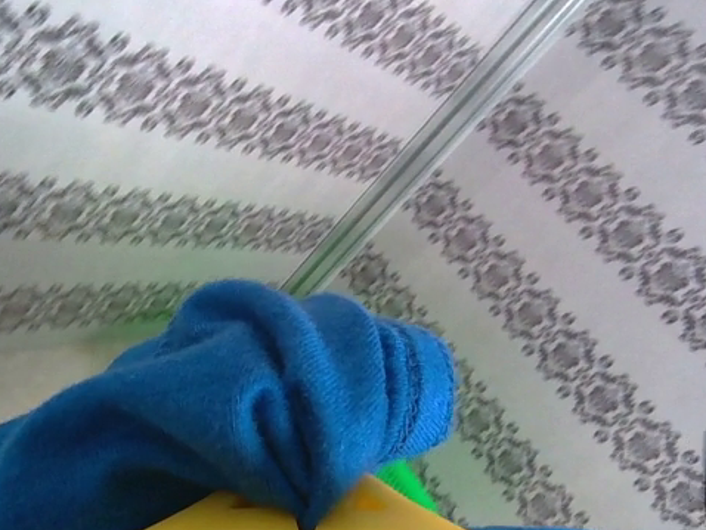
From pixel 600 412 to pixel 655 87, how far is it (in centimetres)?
34.4

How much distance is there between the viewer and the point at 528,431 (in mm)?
691

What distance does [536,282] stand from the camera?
688 millimetres

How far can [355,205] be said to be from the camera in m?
0.789

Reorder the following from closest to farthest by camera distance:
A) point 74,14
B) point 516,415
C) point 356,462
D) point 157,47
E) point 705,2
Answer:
point 356,462
point 74,14
point 157,47
point 705,2
point 516,415

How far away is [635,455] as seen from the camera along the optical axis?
24.82 inches

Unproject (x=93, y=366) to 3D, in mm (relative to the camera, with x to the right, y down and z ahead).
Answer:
(-300, 118, 644)

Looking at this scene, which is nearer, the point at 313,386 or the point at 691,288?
the point at 313,386

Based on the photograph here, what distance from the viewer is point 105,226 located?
53.5cm

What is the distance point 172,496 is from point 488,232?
2.178 ft

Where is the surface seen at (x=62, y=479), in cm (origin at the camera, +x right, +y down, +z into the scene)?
(-4.4, 3.3, 8.4)

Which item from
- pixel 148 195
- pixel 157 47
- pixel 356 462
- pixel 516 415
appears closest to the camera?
pixel 356 462

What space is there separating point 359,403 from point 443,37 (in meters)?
0.609

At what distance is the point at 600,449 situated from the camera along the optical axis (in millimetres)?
649

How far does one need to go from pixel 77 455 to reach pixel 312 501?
39mm

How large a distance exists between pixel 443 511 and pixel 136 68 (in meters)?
0.630

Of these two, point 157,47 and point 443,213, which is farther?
point 443,213

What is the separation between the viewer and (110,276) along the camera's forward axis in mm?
593

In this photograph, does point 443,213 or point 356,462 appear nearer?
point 356,462

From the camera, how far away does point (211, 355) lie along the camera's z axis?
0.080 m

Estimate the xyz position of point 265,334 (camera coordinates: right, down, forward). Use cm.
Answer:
(-1.3, 1.0, 8.3)

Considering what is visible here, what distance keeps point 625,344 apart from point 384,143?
0.350 m

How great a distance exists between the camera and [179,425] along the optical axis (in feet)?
0.250
